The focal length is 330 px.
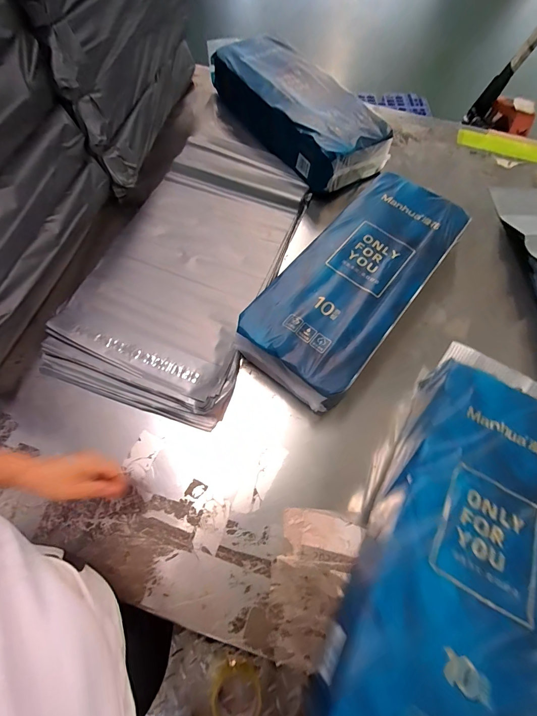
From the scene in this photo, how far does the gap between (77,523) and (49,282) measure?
0.465m

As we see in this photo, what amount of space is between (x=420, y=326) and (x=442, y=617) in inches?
20.03

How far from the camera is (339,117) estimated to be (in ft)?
2.618

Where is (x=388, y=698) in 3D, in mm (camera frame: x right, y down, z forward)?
(124, 351, 337)

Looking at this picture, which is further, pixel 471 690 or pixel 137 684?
pixel 137 684

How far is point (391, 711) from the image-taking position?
33.1 centimetres

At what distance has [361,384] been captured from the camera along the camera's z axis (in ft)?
2.183

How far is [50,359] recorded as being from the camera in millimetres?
618

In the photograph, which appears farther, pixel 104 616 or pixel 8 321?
pixel 8 321

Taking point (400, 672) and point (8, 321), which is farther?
point (8, 321)

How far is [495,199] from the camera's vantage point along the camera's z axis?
2.874 ft

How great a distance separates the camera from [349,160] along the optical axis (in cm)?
78.8

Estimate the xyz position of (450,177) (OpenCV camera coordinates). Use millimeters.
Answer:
(503, -498, 903)

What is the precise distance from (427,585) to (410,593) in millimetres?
23

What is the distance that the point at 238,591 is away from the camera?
0.498m

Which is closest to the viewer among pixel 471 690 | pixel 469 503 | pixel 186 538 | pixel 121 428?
pixel 471 690

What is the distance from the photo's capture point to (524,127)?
160.8 cm

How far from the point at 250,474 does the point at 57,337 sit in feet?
1.473

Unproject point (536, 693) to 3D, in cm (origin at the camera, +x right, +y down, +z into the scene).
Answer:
(28.0, 35.0, 34.1)

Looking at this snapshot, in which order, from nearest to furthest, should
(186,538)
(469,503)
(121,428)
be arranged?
(469,503) → (186,538) → (121,428)

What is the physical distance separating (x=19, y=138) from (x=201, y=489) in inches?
25.55

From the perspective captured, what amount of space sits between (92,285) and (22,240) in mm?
134

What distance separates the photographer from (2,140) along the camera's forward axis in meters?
0.507
